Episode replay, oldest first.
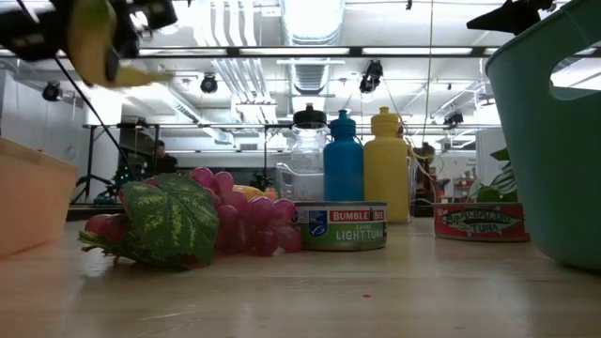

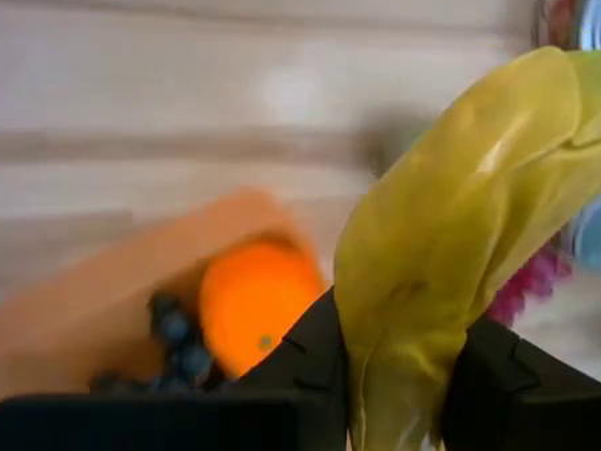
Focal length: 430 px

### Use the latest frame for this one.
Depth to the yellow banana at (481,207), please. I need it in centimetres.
Around 5.7 centimetres.

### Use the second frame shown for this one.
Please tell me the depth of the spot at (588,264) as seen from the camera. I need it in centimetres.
Around 29.6 centimetres.

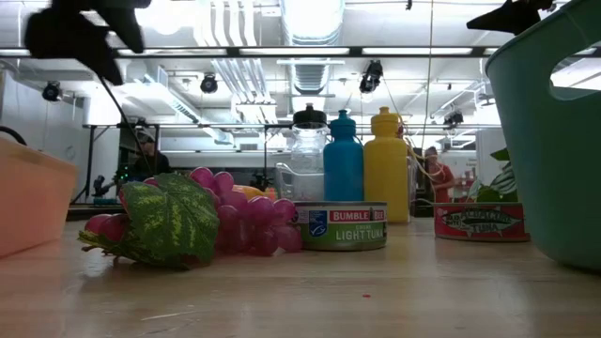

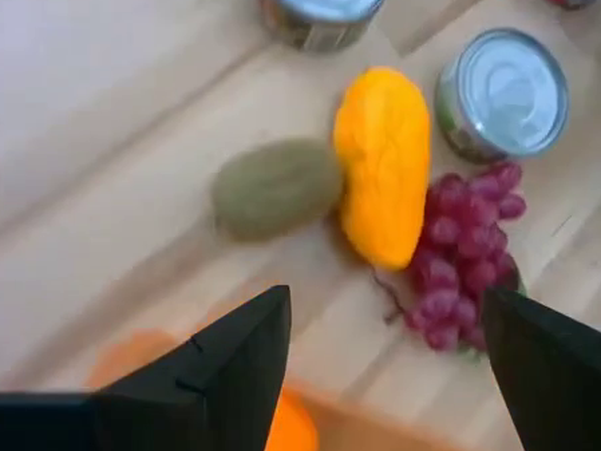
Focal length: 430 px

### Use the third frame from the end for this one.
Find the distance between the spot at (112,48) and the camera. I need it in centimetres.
Around 20.9 centimetres.

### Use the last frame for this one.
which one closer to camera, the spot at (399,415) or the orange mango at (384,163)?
The orange mango at (384,163).

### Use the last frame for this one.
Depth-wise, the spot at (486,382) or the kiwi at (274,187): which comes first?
The kiwi at (274,187).

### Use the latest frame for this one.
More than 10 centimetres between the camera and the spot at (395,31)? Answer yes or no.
Yes.

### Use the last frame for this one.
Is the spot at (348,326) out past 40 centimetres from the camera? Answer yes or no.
No.

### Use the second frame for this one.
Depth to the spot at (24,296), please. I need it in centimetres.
Around 25.7 centimetres.

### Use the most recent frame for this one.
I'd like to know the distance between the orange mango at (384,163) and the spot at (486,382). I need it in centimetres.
Around 16.4 centimetres.

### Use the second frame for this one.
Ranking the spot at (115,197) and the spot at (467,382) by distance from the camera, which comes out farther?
The spot at (115,197).

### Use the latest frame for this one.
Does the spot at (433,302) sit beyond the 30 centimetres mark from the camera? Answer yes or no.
No.

